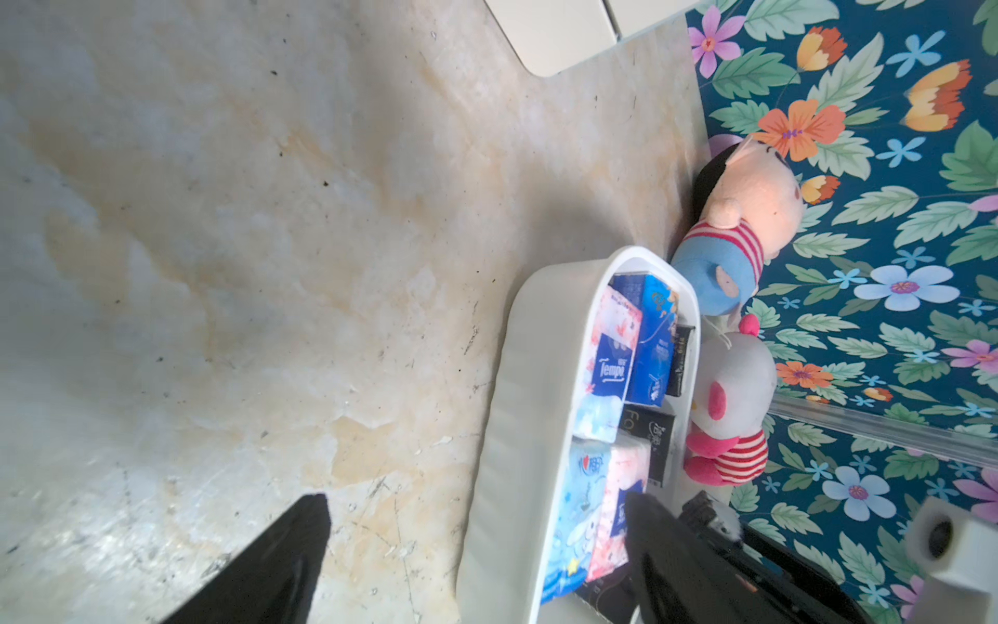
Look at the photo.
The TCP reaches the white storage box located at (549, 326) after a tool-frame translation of 33 mm to the right, 1 mm up and 96 mm forward.
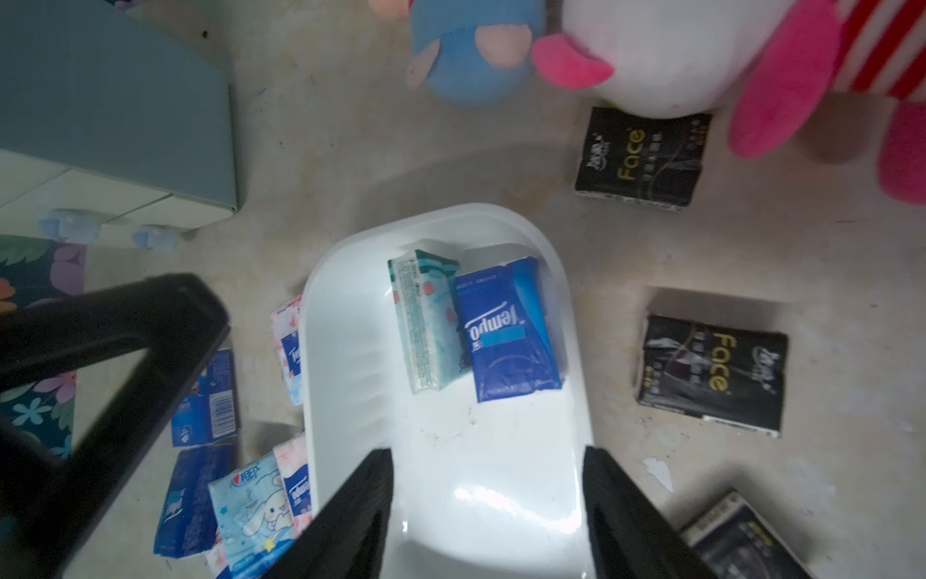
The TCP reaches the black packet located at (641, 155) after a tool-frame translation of 90 mm to the right, 67 mm up and 125 mm forward.
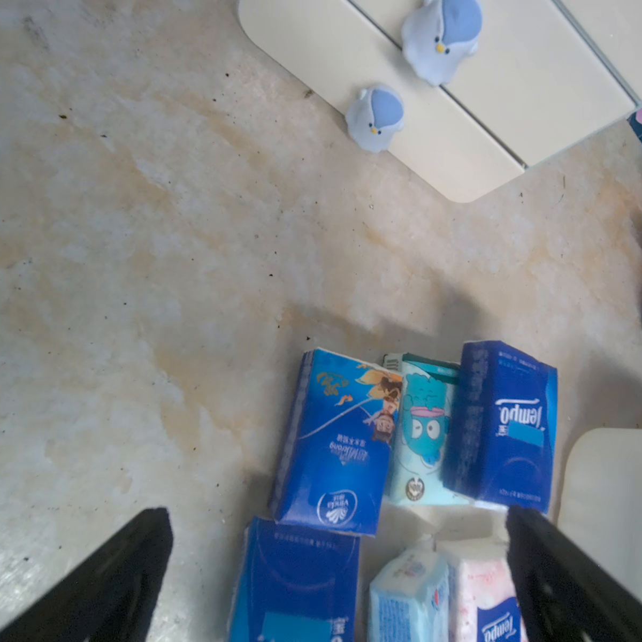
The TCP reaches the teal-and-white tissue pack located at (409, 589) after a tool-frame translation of 30 mm to the right, 92 mm down and 34 mm forward.
